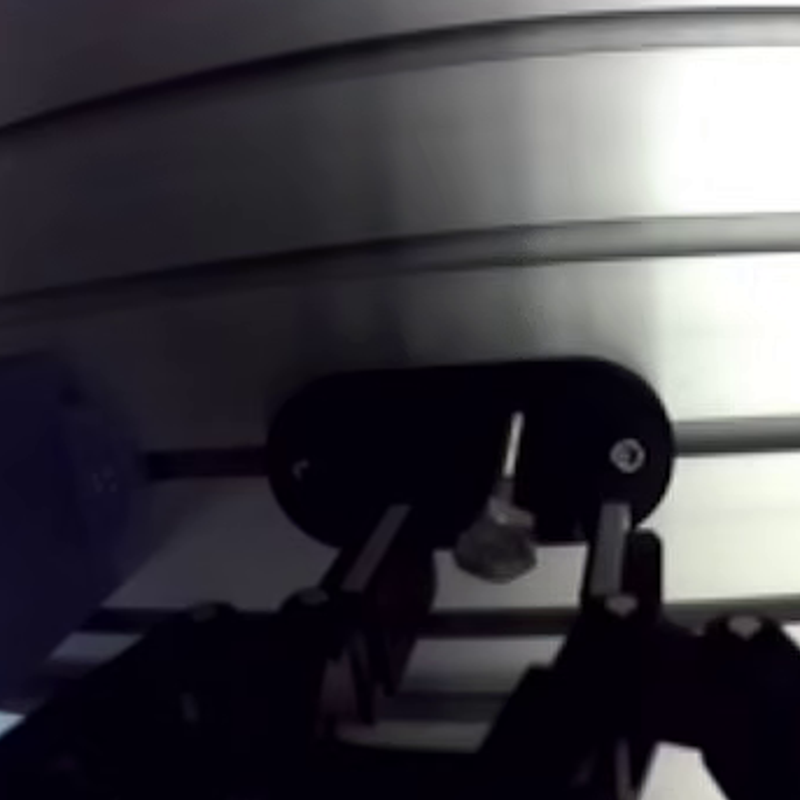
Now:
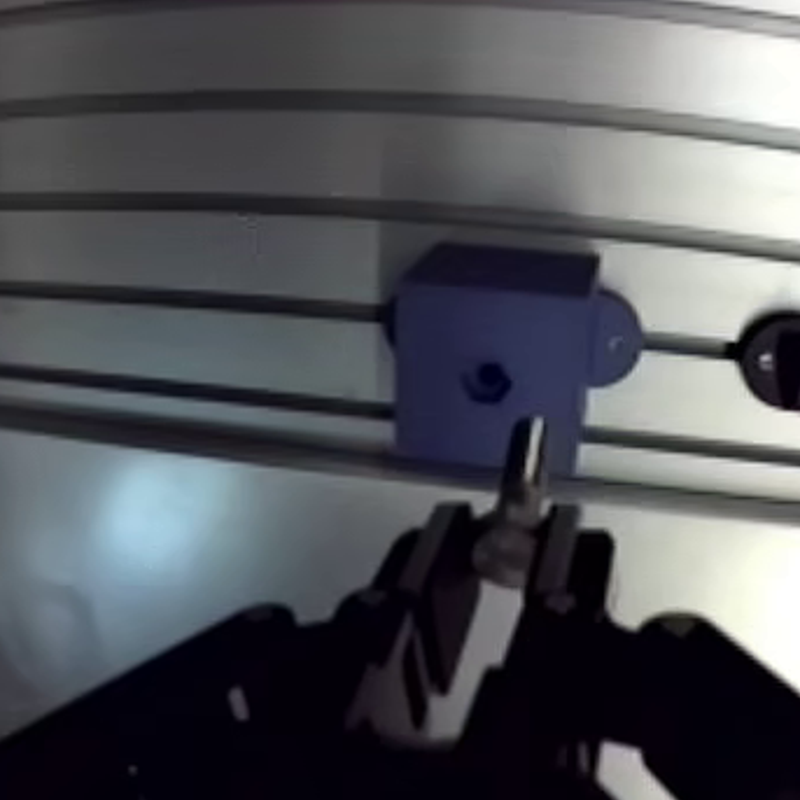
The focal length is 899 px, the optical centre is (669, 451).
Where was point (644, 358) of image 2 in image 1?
[159, 495]
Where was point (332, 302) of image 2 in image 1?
out of view
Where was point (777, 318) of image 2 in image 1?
[312, 390]
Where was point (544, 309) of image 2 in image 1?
out of view
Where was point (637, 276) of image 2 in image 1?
[111, 367]
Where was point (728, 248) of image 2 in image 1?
[228, 289]
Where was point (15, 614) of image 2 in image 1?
out of view
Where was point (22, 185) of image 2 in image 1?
out of view
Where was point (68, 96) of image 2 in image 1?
out of view
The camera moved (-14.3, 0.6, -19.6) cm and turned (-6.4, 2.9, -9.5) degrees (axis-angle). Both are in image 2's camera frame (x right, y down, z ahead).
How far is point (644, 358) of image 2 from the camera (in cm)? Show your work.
Match in image 1: (159, 495)
Lens distortion: too large to triangulate
Estimated depth ~ 41.2 cm
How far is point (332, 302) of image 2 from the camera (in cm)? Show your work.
Match in image 1: out of view, so can't triangulate
Estimated depth ~ 40.4 cm
